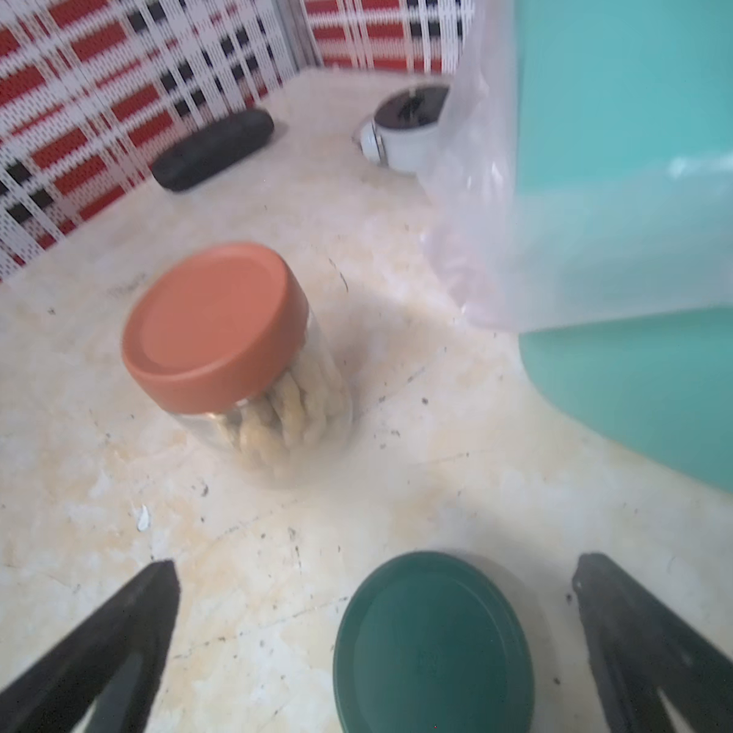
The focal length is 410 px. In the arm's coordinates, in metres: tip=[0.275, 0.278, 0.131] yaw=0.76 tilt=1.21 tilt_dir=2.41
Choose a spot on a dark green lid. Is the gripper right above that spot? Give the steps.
Dark green lid: pixel (432, 642)
Going straight down, the gripper lands at: (426, 668)
Offset right in the picture ≈ 0.003 m
Offset up in the picture ≈ 0.009 m
Picture right, in the arm's axes = (cos(yaw), sin(yaw)) = (cos(0.76), sin(0.76)) = (0.725, 0.689)
Picture up, in the arm's axes = (-sin(yaw), cos(yaw)) = (-0.689, 0.725)
Move = offset right × picture right + offset up × picture up = 0.003 × (0.725, 0.689) + 0.009 × (-0.689, 0.725) = (-0.004, 0.009) m
New position = tip + move = (0.275, 0.278) + (-0.004, 0.009) = (0.271, 0.287) m
Distance to move = √((-0.004)² + 0.009²) = 0.010 m
Lined up (within 0.02 m)? 0.010 < 0.02, so yes
